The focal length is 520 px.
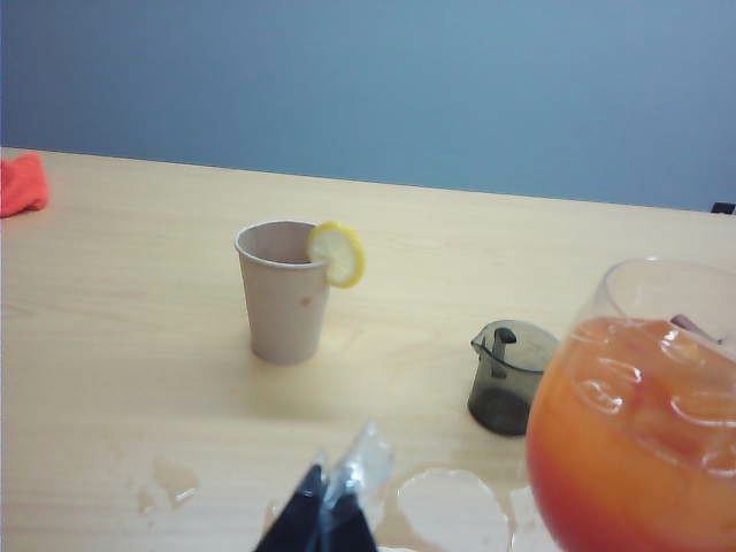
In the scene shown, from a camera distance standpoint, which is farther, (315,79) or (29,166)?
(315,79)

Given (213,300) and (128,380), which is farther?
(213,300)

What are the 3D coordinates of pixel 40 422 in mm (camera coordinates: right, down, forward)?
(-213, 92, 331)

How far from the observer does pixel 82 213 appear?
584 mm

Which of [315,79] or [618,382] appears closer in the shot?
[618,382]

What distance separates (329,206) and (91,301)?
32.1cm

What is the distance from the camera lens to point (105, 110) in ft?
5.57

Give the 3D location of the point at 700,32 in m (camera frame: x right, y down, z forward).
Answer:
(1.063, -0.806, 1.718)

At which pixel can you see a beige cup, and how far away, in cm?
(284, 291), 36.4 cm

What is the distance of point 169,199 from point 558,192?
1656 millimetres

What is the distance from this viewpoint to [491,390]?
0.36m

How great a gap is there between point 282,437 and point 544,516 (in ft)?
0.69

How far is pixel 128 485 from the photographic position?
0.984ft

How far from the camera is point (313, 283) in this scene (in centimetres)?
36.6

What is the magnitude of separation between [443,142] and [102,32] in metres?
1.12

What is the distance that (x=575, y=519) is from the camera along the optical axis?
0.506 ft

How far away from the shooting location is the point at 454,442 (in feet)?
1.17

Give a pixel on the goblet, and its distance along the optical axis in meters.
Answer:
(639, 427), 0.138 meters

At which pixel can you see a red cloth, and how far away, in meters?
(20, 184), 0.587 meters

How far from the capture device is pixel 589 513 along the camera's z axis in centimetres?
14.9
